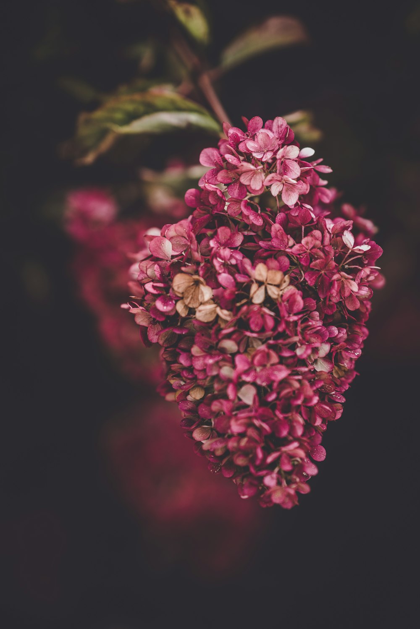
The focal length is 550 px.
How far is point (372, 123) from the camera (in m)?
0.357
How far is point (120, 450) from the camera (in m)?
0.440
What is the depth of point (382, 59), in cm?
36.1
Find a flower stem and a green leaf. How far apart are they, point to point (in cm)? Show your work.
Flower stem: at (199, 76), depth ≈ 31.0 cm
Green leaf: at (137, 121), depth ≈ 25.9 cm
Offset in the image plane ≈ 5.2 cm
Depth offset = 31.0 - 25.9 = 5.1 cm
Straight-line distance = √(offset in the image plane² + depth offset²) = √(5.2² + 5.1²) = 7.3 cm
